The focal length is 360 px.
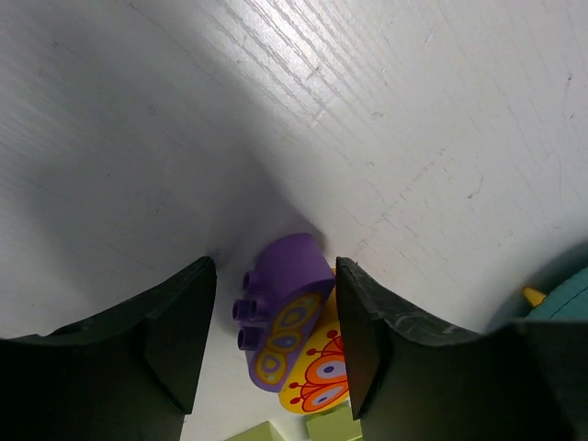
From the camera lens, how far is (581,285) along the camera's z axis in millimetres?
193

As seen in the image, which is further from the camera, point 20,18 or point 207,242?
point 207,242

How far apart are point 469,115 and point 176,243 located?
5.11 inches

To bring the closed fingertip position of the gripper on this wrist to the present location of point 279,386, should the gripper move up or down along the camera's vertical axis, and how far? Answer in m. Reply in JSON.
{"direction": "down", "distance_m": 0.051}

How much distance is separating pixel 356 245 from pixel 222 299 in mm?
66

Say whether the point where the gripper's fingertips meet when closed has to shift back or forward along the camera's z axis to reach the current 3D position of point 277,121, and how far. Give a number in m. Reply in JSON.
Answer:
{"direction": "back", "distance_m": 0.022}

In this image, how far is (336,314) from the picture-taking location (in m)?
0.140

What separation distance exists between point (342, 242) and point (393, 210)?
1.06 inches

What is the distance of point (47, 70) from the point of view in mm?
103

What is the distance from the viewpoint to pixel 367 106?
133mm

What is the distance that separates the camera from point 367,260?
0.569 feet

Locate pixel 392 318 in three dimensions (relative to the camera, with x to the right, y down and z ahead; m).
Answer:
(0.024, 0.022, 0.082)

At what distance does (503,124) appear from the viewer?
0.503ft

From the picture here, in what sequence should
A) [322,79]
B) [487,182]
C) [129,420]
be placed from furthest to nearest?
[487,182] > [322,79] > [129,420]

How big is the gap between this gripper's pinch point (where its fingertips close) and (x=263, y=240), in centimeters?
1.1

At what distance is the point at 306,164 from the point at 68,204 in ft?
0.282

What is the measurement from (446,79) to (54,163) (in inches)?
5.60

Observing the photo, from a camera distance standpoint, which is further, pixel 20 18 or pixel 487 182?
pixel 487 182

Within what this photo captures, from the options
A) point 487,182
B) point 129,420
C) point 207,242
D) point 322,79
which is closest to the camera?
point 129,420

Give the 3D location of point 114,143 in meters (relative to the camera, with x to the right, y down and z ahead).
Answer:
(-0.057, -0.026, 0.118)

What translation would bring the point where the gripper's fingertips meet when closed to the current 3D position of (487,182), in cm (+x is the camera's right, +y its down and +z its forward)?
(9.9, -3.6, 1.8)

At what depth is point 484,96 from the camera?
0.472 ft

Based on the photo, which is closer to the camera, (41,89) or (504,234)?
(41,89)

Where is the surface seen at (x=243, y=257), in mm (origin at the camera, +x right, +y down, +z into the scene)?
(-18, 14, 154)

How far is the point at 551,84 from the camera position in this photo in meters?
0.149

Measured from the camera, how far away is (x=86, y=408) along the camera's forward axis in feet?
0.198
